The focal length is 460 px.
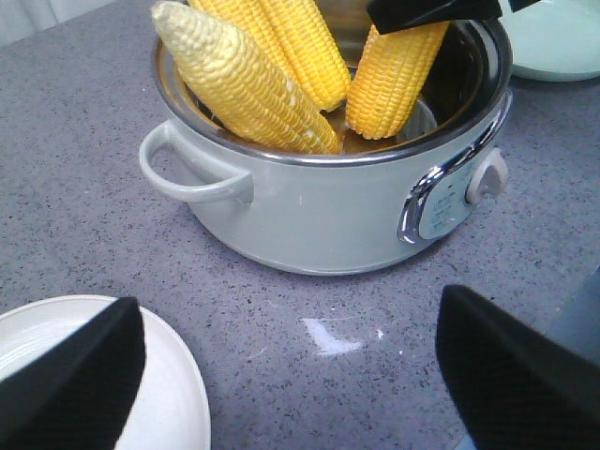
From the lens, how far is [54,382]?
3.06 inches

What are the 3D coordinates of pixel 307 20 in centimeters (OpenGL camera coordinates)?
(1.3, 13.7, -34.9)

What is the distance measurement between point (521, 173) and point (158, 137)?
0.315 meters

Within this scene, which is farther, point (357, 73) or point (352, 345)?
point (357, 73)

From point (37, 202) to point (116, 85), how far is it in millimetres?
171

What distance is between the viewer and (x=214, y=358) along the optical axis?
315 mm

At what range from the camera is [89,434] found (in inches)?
3.56

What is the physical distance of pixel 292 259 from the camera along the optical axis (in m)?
0.310

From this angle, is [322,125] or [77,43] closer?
[322,125]

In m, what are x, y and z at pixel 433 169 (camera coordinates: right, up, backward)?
(0.081, 0.019, -0.262)

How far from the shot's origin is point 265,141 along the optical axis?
0.891 feet

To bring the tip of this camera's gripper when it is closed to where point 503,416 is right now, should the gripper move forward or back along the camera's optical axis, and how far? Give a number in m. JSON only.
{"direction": "back", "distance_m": 0.030}

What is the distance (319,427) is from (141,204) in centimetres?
23.4

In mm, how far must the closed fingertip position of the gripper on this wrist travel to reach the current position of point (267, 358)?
209

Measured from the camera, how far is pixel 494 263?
35.6cm

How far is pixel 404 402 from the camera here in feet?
0.965

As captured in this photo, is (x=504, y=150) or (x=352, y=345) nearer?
(x=352, y=345)

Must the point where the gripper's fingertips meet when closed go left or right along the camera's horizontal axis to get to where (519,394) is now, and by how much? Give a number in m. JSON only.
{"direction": "right", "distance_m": 0.041}

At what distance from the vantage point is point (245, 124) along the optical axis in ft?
0.839

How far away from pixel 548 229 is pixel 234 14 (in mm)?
294

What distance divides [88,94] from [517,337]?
516mm

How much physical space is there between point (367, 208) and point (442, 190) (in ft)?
0.145

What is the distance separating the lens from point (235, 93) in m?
0.234

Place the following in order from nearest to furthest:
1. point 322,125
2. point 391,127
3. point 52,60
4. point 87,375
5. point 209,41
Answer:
point 87,375
point 209,41
point 322,125
point 391,127
point 52,60

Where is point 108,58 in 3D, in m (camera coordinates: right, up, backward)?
(-0.215, 0.171, -0.553)

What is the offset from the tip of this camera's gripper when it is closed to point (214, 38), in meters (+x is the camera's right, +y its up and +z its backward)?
(-0.035, 0.106, -0.096)

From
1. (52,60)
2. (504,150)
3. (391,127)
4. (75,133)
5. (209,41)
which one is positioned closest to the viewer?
(209,41)
